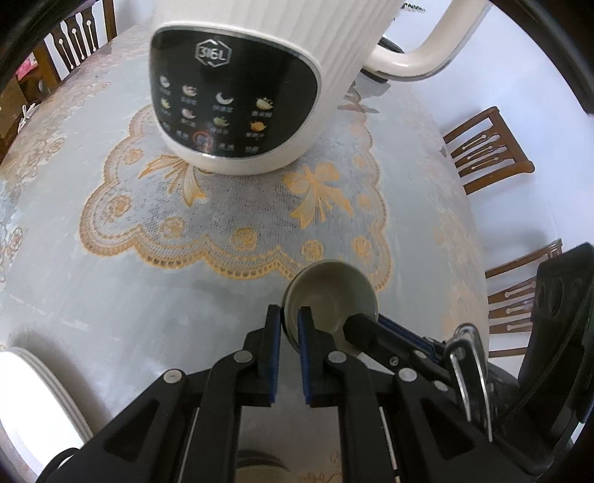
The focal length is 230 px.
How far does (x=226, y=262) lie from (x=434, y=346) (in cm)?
15.7

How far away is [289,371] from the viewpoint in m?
0.158

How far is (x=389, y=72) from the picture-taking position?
4.37 inches

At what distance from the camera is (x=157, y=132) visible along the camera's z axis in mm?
181

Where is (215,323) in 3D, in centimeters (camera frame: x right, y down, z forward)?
(-5.2, 5.0, 15.2)

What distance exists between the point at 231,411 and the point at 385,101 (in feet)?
1.666

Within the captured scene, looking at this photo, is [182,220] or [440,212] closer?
[182,220]

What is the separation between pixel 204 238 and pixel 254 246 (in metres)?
0.040

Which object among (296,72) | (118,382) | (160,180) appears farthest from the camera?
(160,180)

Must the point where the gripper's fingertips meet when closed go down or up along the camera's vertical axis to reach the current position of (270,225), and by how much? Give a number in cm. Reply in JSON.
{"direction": "up", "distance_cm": 5.8}

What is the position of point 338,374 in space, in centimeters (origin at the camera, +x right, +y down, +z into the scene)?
(1.8, 4.2, 6.9)

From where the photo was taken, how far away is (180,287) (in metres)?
0.152

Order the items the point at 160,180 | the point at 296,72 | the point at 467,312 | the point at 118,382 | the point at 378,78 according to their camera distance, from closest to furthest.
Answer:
1. the point at 296,72
2. the point at 118,382
3. the point at 160,180
4. the point at 467,312
5. the point at 378,78

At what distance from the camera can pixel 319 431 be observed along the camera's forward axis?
147 millimetres

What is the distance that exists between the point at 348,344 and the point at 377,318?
2.4 centimetres

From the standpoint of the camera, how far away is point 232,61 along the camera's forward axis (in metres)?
0.077

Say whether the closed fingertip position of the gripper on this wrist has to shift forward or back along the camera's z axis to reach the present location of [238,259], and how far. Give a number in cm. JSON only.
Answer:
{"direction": "forward", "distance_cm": 4.1}

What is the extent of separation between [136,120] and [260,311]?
23.8cm

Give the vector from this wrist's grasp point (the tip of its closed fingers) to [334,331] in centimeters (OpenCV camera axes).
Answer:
(3.1, 1.6, 1.0)

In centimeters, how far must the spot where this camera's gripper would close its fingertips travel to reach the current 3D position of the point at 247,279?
5.1

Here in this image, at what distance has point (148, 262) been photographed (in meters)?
0.148

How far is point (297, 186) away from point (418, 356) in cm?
17.5

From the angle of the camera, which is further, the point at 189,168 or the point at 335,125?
the point at 335,125

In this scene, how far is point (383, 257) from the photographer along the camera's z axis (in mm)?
218

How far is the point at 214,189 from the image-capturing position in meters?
0.182

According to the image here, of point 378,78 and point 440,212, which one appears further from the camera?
point 378,78

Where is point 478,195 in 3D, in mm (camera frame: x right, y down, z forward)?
(880, -268, 746)
